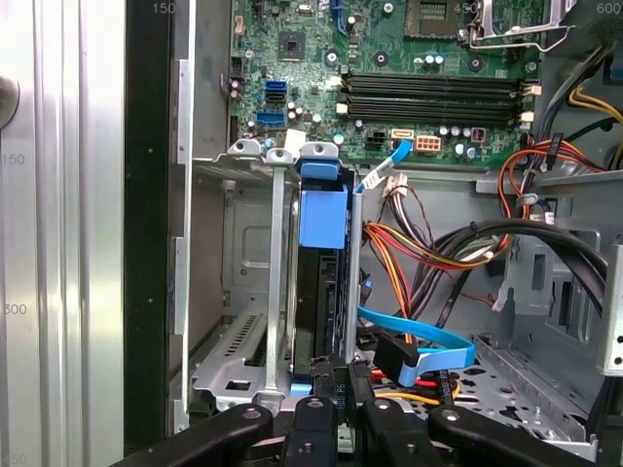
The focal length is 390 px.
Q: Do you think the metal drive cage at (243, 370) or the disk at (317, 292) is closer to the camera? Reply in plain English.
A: Of the metal drive cage at (243, 370) and the disk at (317, 292), nearest the camera position is the disk.
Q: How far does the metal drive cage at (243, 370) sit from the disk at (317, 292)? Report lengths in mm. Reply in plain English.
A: The actual distance between the disk at (317, 292) and the metal drive cage at (243, 370) is close to 70 mm.
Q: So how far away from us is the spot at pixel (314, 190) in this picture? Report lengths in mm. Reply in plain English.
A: The photo places the spot at pixel (314, 190) at a depth of 177 mm.
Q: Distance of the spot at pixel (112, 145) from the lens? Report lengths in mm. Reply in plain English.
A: The camera's distance to the spot at pixel (112, 145) comes out to 336 mm.
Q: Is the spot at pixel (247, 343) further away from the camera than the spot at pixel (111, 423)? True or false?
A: false
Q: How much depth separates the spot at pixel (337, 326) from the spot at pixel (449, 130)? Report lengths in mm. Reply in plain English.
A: The offset in depth of the spot at pixel (449, 130) relative to the spot at pixel (337, 326) is 115 mm.
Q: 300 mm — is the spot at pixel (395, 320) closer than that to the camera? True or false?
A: true
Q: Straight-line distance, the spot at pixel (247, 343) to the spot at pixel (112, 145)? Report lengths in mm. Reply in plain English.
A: The real-world distance between the spot at pixel (247, 343) and the spot at pixel (112, 145) is approximately 217 mm.
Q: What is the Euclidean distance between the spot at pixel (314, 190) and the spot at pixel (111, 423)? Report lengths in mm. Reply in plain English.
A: As the crow flies, the spot at pixel (314, 190) to the spot at pixel (111, 423) is 326 mm.
